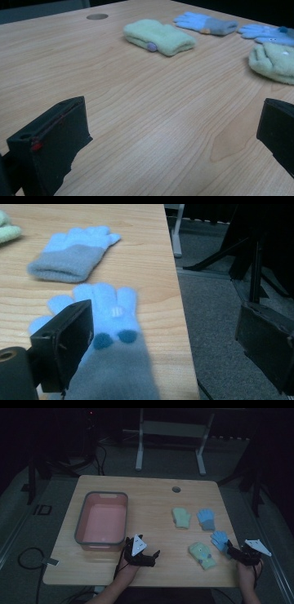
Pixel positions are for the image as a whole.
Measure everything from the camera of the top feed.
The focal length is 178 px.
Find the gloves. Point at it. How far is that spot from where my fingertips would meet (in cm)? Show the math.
Where the fingertips would meet: at (171, 109), depth ≈ 11.4 cm
Gloves: at (158, 37), depth ≈ 27.6 cm
Ahead = object depth - fingertip depth = 27.6 - 11.4 = 16.2 cm
Right of the fingertips ≈ -0.5 cm
Down from the fingertips ≈ -10.2 cm
Straight-line distance = √(ahead² + right² + down²) = √(16.2² + (-0.5)² + (-10.2)²) = 19.2 cm
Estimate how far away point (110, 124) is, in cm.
16.4
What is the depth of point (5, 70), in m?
0.233
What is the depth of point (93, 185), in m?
0.122
